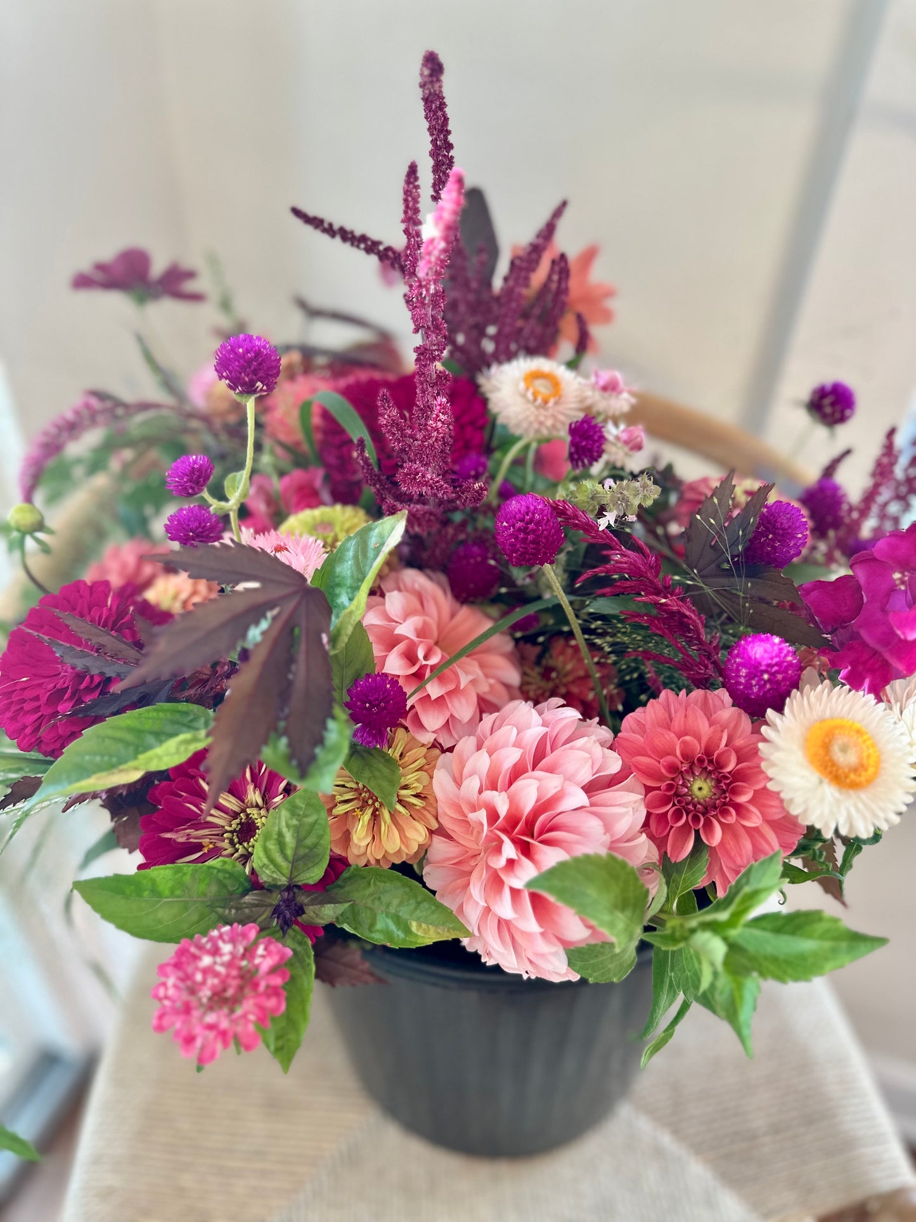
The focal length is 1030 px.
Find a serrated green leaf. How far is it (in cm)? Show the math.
Position in the image: (174, 900)
Opposite edges: (88, 902), (269, 895)
Apparent span = √((269 − 88)² + (902 − 895)²) = 181 px
True span ≈ 7.3 cm
Depth = focal length × true span / apparent span = 1030 × 7.3 / 181 = 41.5 cm
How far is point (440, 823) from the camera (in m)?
0.45
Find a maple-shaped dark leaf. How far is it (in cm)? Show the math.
Position in the image: (267, 665)
Opposite edges: (226, 543), (302, 770)
Apparent span = √((302 − 226)² + (770 − 543)²) = 239 px
True span ≈ 8.5 cm
Depth = focal length × true span / apparent span = 1030 × 8.5 / 239 = 36.6 cm
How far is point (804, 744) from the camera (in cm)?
39.6
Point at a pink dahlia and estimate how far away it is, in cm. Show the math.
Position in the image: (528, 829)
Opposite edges: (501, 966), (554, 699)
Apparent span = √((554 − 501)² + (966 − 699)²) = 272 px
True span ≈ 11.2 cm
Depth = focal length × true span / apparent span = 1030 × 11.2 / 272 = 42.4 cm
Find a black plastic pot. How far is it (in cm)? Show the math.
Position in the image: (491, 1047)
Opposite edges: (342, 1030), (638, 1062)
Apparent span = √((638 − 342)² + (1062 − 1030)²) = 298 px
True span ≈ 17.7 cm
Depth = focal length × true span / apparent span = 1030 × 17.7 / 298 = 61.2 cm
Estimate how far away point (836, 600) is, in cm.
43.8
